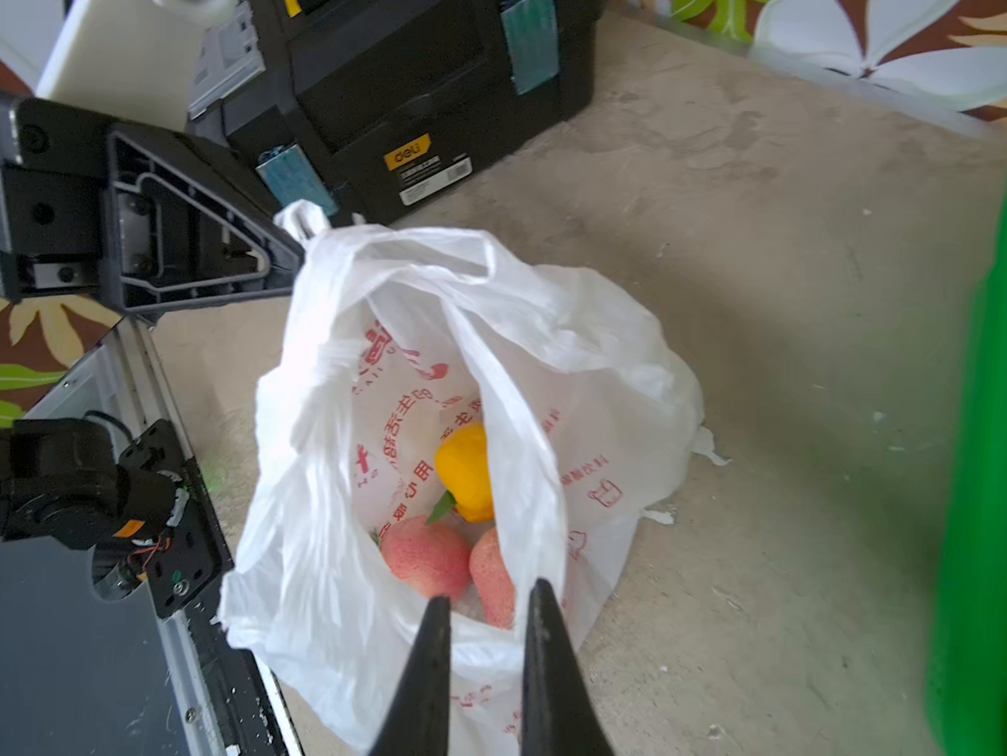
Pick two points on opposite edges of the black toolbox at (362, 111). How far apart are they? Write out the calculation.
Actual size ≈ 37.3 cm
Edge pixels: (205, 111), (578, 111)
Apparent size = 578 − 205 = 373 px
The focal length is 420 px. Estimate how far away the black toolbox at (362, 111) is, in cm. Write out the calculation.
Depth = focal length × actual size / apparent size = 420 × 37.3 / 373 = 42.0 cm
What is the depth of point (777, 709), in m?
0.26
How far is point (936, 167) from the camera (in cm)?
34.3
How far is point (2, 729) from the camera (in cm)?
41.8
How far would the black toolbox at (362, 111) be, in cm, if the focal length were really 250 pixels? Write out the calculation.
Depth = focal length × actual size / apparent size = 250 × 37.3 / 373 = 25.0 cm
